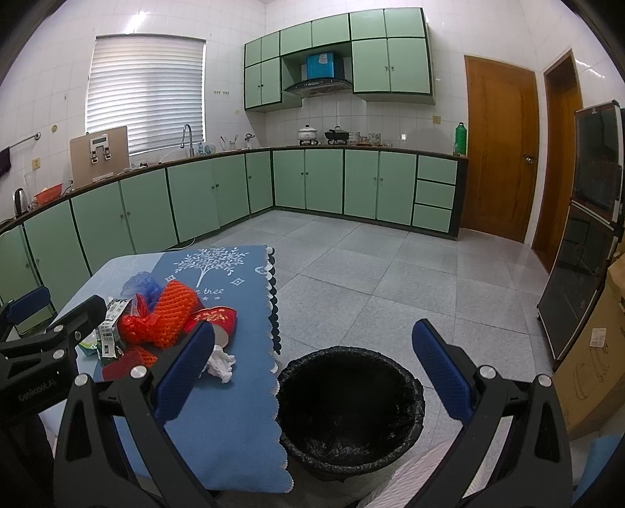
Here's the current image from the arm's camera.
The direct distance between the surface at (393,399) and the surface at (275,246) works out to 61.0 in.
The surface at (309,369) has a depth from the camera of 22.0 in.
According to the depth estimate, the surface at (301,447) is 19.5 in from the camera.
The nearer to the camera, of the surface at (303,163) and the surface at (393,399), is the surface at (393,399).
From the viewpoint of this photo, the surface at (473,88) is 63.3 in away.
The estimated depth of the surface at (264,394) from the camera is 10.6 in.
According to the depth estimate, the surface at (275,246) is 74.5 in from the camera.
